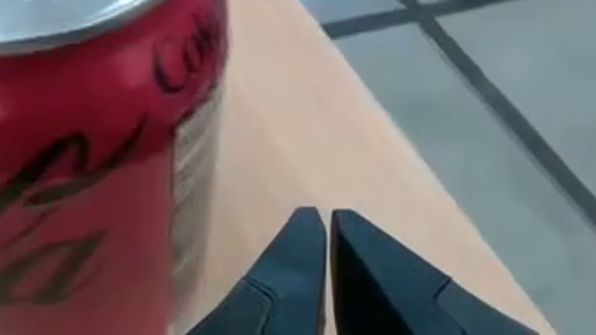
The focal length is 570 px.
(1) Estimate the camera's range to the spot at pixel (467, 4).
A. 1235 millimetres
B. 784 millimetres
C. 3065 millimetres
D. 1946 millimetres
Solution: D. 1946 millimetres
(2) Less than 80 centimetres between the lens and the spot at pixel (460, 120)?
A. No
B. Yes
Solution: A. No
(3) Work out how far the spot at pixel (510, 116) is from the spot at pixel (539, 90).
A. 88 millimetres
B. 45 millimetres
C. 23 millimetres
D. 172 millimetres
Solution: D. 172 millimetres
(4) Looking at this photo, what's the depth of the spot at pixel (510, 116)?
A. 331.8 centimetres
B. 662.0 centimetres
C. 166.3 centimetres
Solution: C. 166.3 centimetres
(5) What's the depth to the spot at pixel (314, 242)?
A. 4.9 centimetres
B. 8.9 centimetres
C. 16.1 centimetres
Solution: B. 8.9 centimetres
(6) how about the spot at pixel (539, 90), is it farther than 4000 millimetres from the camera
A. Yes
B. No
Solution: B. No
